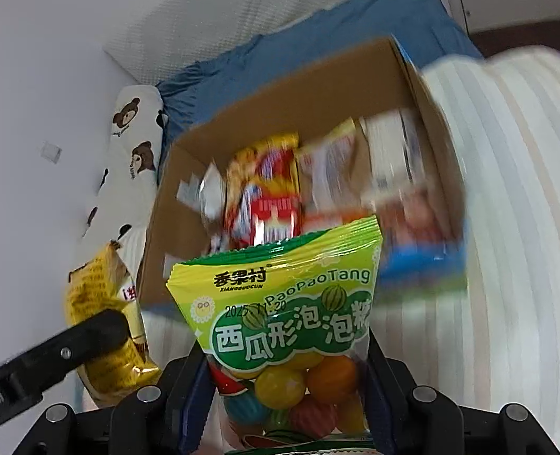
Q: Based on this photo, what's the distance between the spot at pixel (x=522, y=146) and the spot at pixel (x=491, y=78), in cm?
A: About 10.5 centimeters.
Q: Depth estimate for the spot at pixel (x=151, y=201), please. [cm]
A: I'd say 116.3 centimeters.
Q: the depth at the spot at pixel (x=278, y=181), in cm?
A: I'd say 38.3 centimeters.
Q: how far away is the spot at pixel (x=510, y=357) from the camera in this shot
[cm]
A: It's 19.8 centimeters away.
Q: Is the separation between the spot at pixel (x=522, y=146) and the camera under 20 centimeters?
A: No
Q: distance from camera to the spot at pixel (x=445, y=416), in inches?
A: I'd estimate 2.3 inches.
